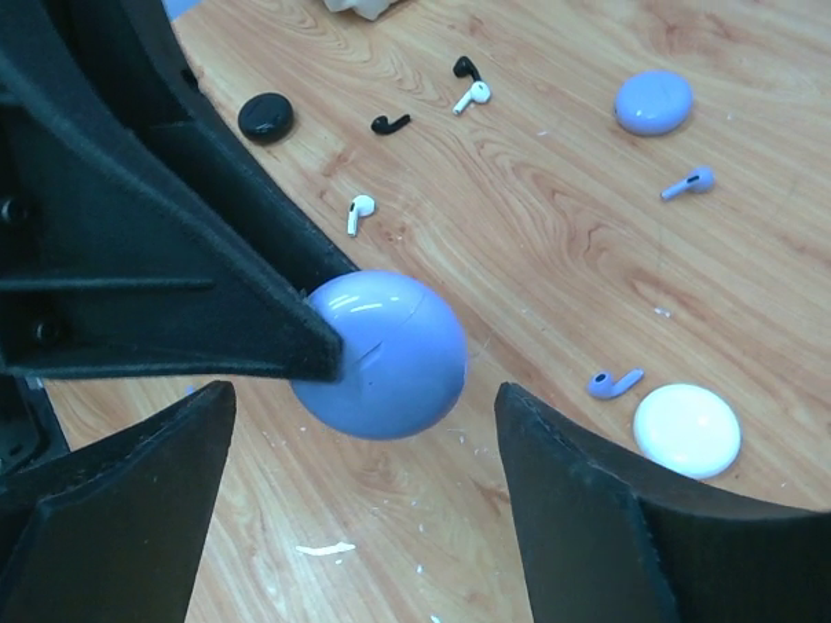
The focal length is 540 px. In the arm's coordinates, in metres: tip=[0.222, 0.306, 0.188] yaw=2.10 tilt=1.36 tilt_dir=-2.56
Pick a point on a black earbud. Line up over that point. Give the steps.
Black earbud: pixel (383, 127)
Where the gripper would land: (363, 396)
Error right in the image ≈ -0.031 m (as if seen from straight overhead; perspective puts the point's pixel right of the landing spot)
Error up in the image ≈ 0.293 m
Image right, in the arm's axes = (cos(yaw), sin(yaw)) = (cos(2.10), sin(2.10)) = (-0.505, 0.863)
Image up, in the arm's axes = (-sin(yaw), cos(yaw)) = (-0.863, -0.505)
Move = error right × image right + error up × image up = -0.031 × (-0.505, 0.863) + 0.293 × (-0.863, -0.505) = (-0.237, -0.175) m
Goal = tip + move = (0.222, 0.306) + (-0.237, -0.175) = (-0.015, 0.131) m
Distance to move = √((-0.237)² + (-0.175)²) = 0.295 m
Lined up to begin with (within 0.02 m)? 0.295 ≥ 0.02, so no
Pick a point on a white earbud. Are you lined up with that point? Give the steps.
White earbud: pixel (478, 95)
Where the gripper would land: (363, 396)
Error right in the image ≈ 0.046 m
Error up in the image ≈ 0.308 m
Image right, in the arm's axes = (cos(yaw), sin(yaw)) = (cos(2.10), sin(2.10)) = (-0.505, 0.863)
Image up, in the arm's axes = (-sin(yaw), cos(yaw)) = (-0.863, -0.505)
Move = error right × image right + error up × image up = 0.046 × (-0.505, 0.863) + 0.308 × (-0.863, -0.505) = (-0.289, -0.116) m
Goal = tip + move = (0.222, 0.306) + (-0.289, -0.116) = (-0.067, 0.190) m
Distance to move = √((-0.289)² + (-0.116)²) = 0.311 m
Lined up (within 0.02 m)? 0.311 ≥ 0.02, so no
